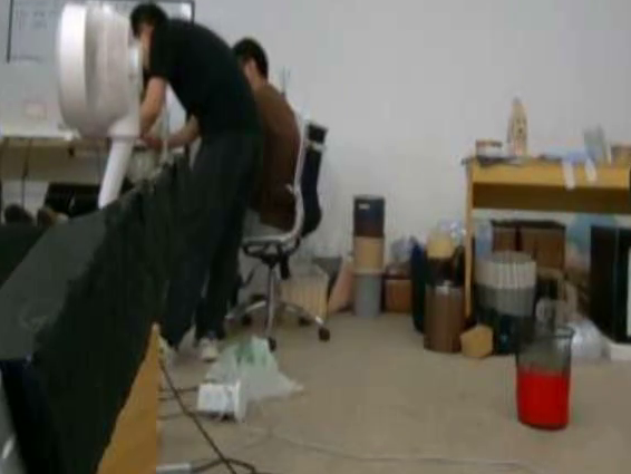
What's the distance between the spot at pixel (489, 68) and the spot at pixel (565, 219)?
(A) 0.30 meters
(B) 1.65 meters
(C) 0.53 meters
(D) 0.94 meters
D
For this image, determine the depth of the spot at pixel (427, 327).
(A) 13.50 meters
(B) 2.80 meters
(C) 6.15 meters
B
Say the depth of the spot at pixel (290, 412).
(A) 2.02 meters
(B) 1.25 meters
A
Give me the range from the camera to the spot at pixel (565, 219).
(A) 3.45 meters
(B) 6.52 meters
A
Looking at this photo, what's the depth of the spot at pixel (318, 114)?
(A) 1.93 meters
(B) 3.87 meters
B
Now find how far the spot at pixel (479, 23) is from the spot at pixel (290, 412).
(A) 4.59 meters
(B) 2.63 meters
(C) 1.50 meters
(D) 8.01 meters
B
